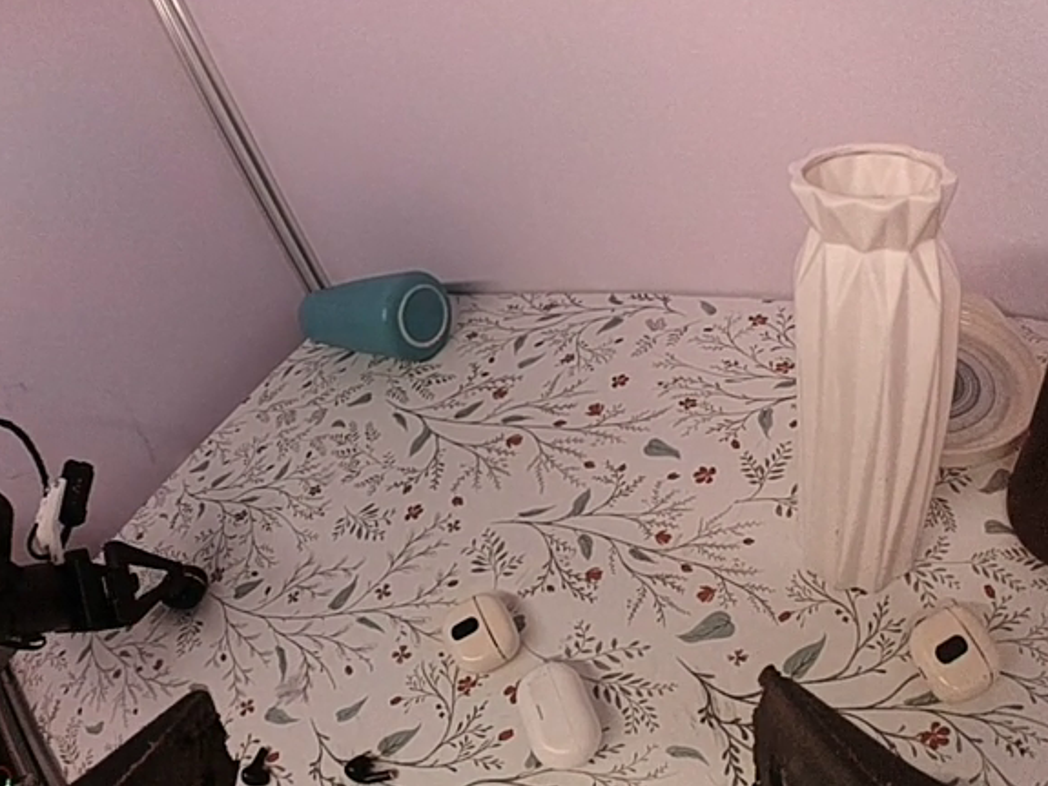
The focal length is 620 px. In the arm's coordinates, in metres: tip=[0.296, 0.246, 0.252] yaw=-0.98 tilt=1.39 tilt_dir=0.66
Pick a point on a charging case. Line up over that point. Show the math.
Charging case: pixel (562, 724)
Going straight down, the gripper lands: below the image
Offset right in the image ≈ -0.040 m
Offset up in the image ≈ 0.099 m
Image right, in the arm's axes = (cos(yaw), sin(yaw)) = (cos(-0.98), sin(-0.98)) = (0.557, -0.830)
Image up, in the arm's axes = (-sin(yaw), cos(yaw)) = (0.830, 0.557)
Move = offset right · image right + offset up · image up = -0.040 · (0.557, -0.830) + 0.099 · (0.830, 0.557) = (0.060, 0.088) m
Goal = tip + move = (0.296, 0.246) + (0.060, 0.088) = (0.356, 0.334) m
Length of the move = √(0.060² + 0.088²) = 0.107 m
Lined up to begin with (within 0.02 m)? 0.107 ≥ 0.02, so no
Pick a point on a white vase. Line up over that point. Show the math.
White vase: pixel (877, 290)
Going straight down, the gripper lands: below the image
Offset right in the image ≈ 0.144 m
Offset up in the image ≈ 0.142 m
Image right, in the arm's axes = (cos(yaw), sin(yaw)) = (cos(-0.98), sin(-0.98)) = (0.557, -0.830)
Image up, in the arm's axes = (-sin(yaw), cos(yaw)) = (0.830, 0.557)
Move = offset right · image right + offset up · image up = 0.144 · (0.557, -0.830) + 0.142 · (0.830, 0.557) = (0.198, -0.040) m
Goal = tip + move = (0.296, 0.246) + (0.198, -0.040) = (0.494, 0.206) m
Length of the move = √(0.198² + (-0.040)²) = 0.202 m
Lined up to begin with (within 0.02 m)? 0.202 ≥ 0.02, so no
